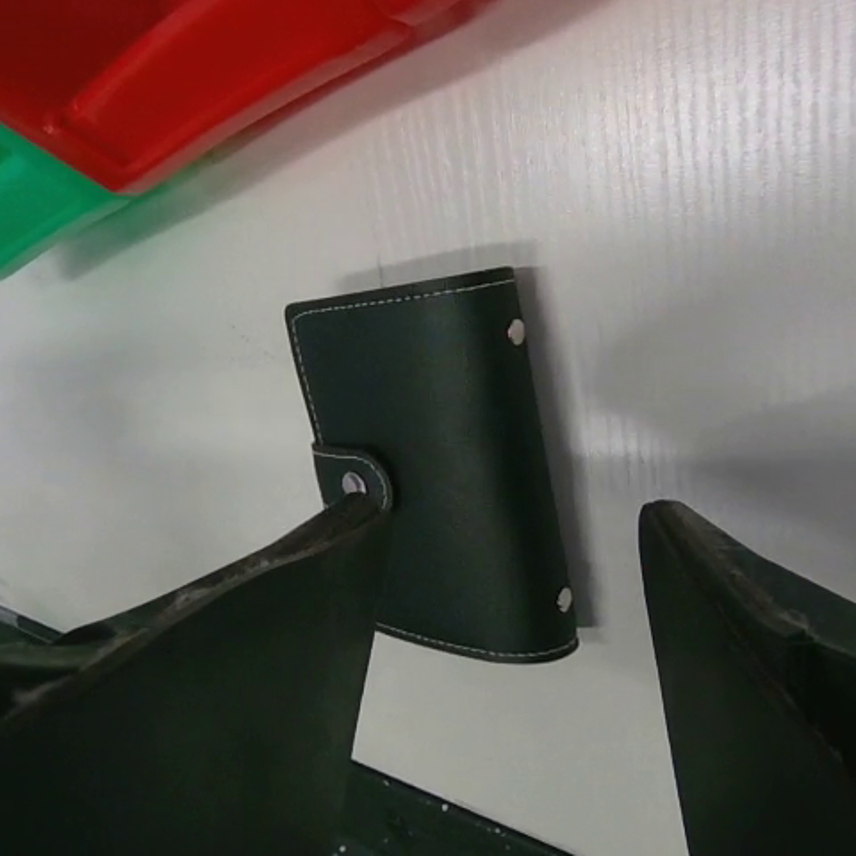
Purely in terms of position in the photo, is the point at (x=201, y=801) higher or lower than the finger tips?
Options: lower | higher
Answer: lower
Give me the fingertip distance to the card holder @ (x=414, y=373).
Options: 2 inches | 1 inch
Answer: 2 inches
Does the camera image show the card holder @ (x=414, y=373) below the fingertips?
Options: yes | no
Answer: no
